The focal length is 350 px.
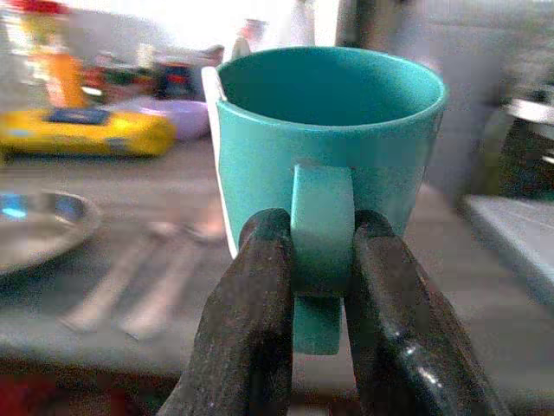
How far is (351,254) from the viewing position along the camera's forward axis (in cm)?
7.8

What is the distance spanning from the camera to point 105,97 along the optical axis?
0.706 metres

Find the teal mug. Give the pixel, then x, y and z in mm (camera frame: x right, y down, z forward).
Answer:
(333, 130), at (15, -18, 86)

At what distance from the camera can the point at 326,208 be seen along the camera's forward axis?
82 millimetres

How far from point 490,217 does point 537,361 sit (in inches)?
8.43

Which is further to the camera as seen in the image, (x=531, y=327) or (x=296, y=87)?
(x=531, y=327)

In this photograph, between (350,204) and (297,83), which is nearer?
(350,204)

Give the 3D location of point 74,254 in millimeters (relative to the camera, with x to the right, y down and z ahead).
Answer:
(-167, 43, 290)

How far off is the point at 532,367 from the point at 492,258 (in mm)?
116

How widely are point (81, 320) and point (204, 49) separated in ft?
2.378

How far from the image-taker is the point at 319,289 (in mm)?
80

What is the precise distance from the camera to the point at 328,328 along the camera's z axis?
8.9 cm

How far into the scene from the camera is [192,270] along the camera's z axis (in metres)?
0.279

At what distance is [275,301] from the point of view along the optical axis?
0.061m

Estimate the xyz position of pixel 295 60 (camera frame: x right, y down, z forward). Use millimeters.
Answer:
(9, -62, 152)

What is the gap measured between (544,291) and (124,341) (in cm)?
33.9

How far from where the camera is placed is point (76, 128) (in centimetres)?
53.2

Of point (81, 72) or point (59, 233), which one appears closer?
point (59, 233)
